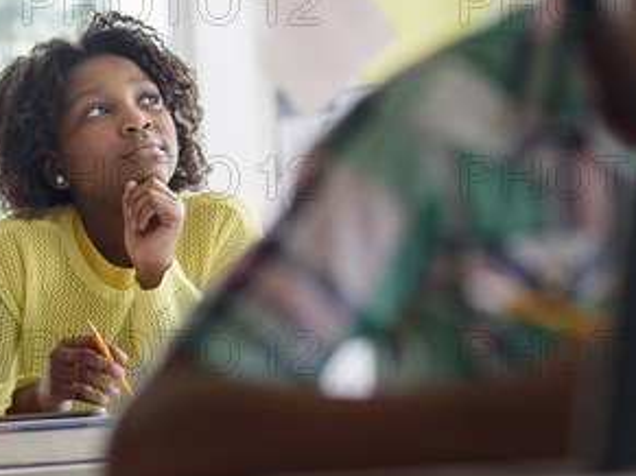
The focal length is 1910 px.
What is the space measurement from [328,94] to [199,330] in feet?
12.2

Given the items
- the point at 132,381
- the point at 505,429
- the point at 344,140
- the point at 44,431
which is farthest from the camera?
the point at 132,381

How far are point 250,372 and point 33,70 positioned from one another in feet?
6.01

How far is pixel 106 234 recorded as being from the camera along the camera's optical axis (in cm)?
271

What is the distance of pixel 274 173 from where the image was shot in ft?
15.6

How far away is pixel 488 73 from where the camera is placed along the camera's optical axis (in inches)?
48.4

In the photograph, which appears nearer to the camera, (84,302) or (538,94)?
(538,94)

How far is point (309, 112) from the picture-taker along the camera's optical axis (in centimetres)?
477

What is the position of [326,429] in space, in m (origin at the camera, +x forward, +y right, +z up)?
(1.03, 0.00, -0.10)

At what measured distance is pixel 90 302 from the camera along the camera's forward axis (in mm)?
2605

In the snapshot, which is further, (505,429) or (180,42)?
(180,42)

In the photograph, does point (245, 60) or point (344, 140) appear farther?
point (245, 60)

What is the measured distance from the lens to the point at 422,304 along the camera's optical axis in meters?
1.21

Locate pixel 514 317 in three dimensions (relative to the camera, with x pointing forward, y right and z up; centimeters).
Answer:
(119, 12, -5)

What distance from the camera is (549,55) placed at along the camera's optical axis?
1254mm

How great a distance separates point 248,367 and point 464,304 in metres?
0.18

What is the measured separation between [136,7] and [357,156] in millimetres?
3722

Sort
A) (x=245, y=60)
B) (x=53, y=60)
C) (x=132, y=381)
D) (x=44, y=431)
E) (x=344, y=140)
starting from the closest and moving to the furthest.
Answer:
(x=344, y=140) → (x=44, y=431) → (x=132, y=381) → (x=53, y=60) → (x=245, y=60)

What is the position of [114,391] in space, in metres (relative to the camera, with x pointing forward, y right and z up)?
(2.20, -0.24, -0.18)

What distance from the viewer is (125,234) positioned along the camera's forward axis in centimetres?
262

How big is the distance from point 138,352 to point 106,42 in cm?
57

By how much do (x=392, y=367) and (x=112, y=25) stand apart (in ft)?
5.68

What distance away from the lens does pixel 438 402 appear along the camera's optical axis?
1.02 metres
